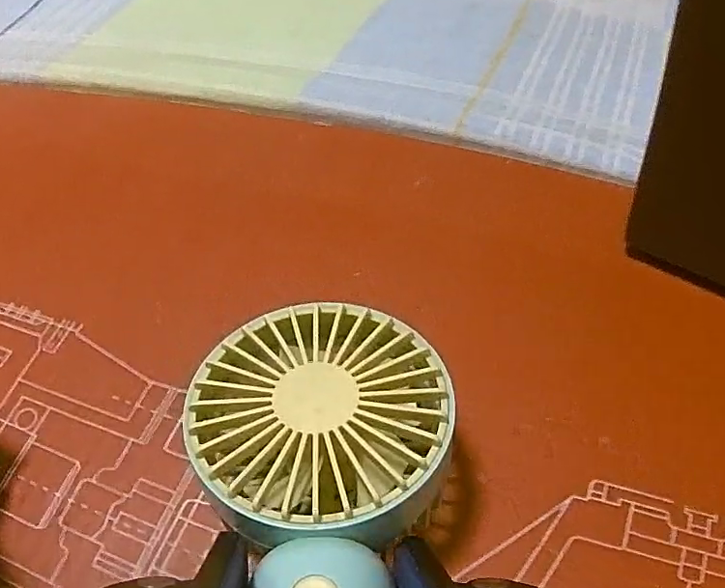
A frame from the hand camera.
Please tell me whether the spot at pixel [441, 584] or the spot at pixel [465, 8] is farther from the camera.
=> The spot at pixel [465, 8]
Please tell me whether the spot at pixel [67, 189] or the spot at pixel [28, 423] is farther from the camera.
=> The spot at pixel [67, 189]
Please tell me whether the spot at pixel [487, 155] or the spot at pixel [592, 377] is farther from the camera.
=> The spot at pixel [487, 155]
At what distance from the camera does the spot at pixel [689, 419] appear?
=> Around 200 millimeters
Based on this photo, what's the distance between the spot at pixel [689, 419] and the spot at pixel [465, 8]?
=> Around 246 millimeters
